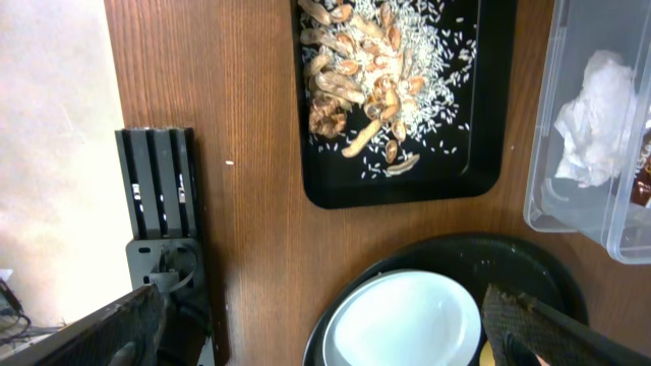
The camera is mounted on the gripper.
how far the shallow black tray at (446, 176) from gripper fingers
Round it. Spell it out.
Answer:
Twenty-nine centimetres.
